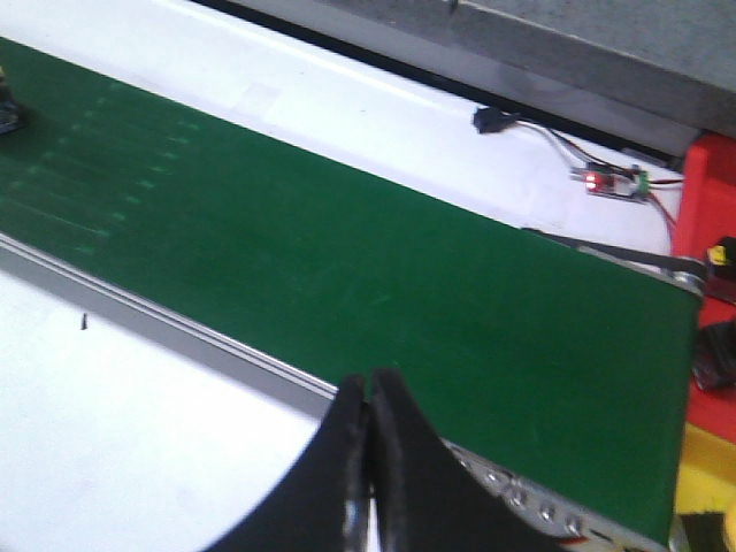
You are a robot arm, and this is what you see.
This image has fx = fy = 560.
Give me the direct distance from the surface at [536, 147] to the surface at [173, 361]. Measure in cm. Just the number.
34.8
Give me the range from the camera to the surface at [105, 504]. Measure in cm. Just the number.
33.7
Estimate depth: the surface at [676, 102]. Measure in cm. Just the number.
43.7
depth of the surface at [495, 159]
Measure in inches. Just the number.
19.4
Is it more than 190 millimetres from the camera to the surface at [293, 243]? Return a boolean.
True
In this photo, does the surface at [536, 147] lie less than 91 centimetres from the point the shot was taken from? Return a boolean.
True
